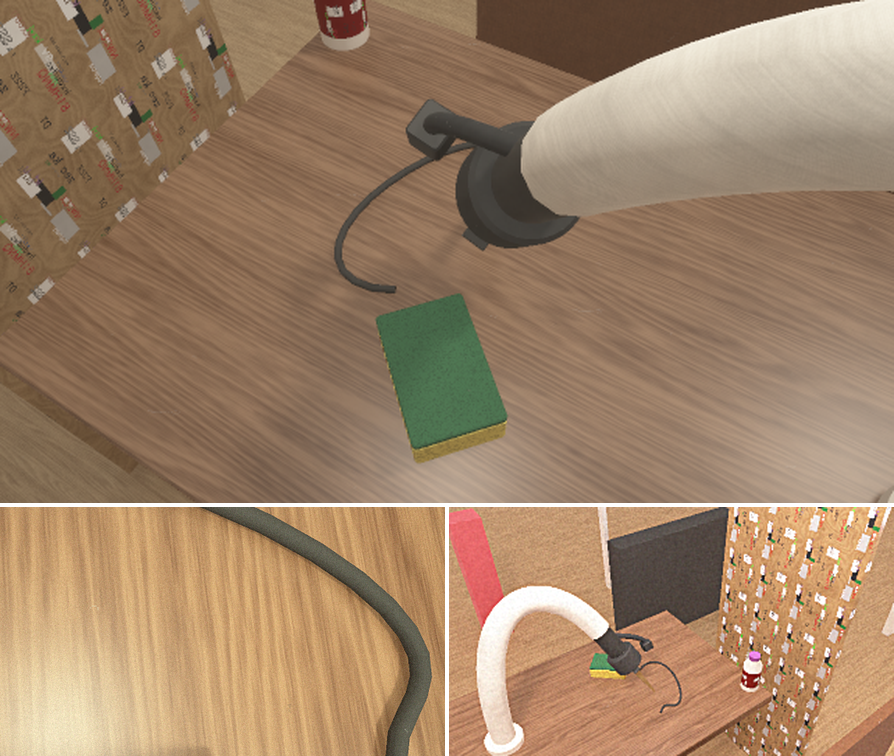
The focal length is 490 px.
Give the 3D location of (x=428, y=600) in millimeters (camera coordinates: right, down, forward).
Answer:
(70, -11, 167)

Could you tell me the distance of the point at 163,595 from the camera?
0.443ft

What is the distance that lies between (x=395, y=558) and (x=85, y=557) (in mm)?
102

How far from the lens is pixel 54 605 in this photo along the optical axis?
0.408ft

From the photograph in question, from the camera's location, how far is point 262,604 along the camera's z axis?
5.71 inches

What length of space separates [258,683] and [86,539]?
6.2cm

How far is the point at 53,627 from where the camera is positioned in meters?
0.123

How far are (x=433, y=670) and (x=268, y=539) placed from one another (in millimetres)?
70

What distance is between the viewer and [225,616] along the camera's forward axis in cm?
14.0

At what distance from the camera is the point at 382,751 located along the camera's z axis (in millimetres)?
148

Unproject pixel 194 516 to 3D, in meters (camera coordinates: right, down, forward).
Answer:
(-0.008, -0.034, 0.144)

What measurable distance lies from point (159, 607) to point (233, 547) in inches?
1.20

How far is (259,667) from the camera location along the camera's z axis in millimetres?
140

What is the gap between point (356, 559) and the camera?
161mm

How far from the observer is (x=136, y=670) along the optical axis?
5.03 inches

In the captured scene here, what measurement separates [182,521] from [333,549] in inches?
2.00

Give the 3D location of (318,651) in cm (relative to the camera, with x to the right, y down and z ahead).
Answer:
(2.9, 0.6, 14.8)
